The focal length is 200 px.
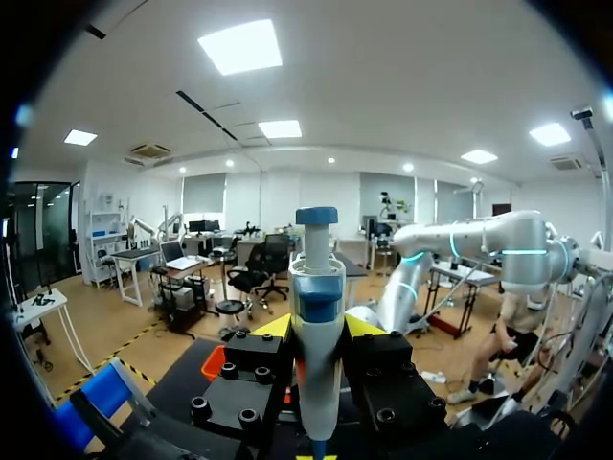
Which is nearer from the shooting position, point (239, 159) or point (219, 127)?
point (219, 127)

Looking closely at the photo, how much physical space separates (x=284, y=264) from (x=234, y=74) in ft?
8.70

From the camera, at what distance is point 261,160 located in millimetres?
4203

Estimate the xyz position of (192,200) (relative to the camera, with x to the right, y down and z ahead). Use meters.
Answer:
(-3.702, -1.175, 5.204)

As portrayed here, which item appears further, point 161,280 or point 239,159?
point 239,159

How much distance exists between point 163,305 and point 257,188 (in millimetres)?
3905

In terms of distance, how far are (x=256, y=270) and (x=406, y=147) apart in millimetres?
3322

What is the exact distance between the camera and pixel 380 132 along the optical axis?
9.156 feet

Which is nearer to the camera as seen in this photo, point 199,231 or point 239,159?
point 239,159

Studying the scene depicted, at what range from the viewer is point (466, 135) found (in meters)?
2.17

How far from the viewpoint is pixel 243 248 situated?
3.85m

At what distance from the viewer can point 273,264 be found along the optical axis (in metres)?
3.08

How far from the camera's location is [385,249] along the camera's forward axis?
447.7cm

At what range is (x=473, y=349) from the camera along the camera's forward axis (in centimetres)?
146.4

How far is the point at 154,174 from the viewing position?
3961mm

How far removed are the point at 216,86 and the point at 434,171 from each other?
476.7cm

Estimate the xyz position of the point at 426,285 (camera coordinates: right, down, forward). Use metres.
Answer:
(2.209, 0.907, 3.610)
